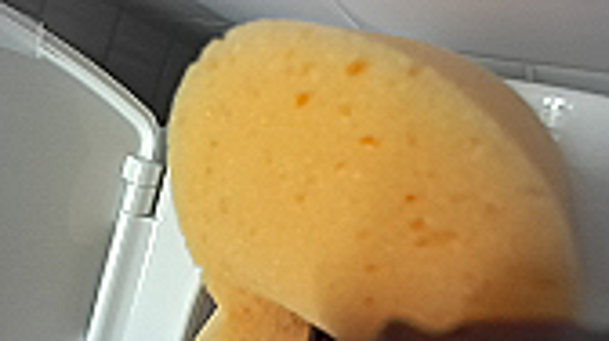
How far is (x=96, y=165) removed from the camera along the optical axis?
0.811ft

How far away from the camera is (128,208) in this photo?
24.8cm

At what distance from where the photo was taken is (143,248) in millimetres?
247

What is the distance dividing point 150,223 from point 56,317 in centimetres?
10.4

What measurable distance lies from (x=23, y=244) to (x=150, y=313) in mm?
108

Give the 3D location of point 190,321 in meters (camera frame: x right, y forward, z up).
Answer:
(-0.076, 0.227, -0.106)

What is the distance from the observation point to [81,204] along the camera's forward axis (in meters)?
0.247

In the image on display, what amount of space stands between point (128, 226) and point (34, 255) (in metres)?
0.072

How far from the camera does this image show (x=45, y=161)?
9.37 inches

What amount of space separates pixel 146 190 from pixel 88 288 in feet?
0.308

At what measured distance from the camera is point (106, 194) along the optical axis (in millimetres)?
250

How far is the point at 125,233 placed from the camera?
247 mm

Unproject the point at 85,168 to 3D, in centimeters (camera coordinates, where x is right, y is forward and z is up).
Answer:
(-16.4, 24.5, 0.4)

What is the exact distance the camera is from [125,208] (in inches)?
9.81

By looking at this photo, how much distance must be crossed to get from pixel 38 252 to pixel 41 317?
0.051 m

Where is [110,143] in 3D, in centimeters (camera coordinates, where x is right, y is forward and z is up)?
(-14.6, 24.8, 2.4)

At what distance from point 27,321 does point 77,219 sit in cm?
8.4

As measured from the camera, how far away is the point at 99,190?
249 millimetres
